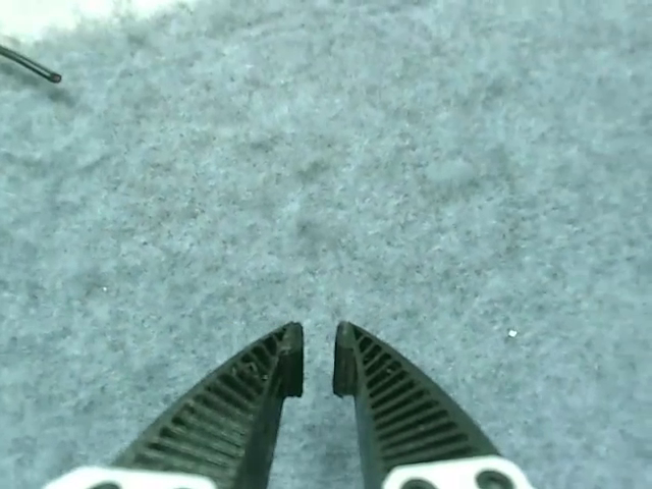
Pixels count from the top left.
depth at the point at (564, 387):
134 mm
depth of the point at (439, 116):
152 mm
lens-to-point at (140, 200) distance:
153 mm
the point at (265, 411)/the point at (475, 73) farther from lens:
the point at (475, 73)
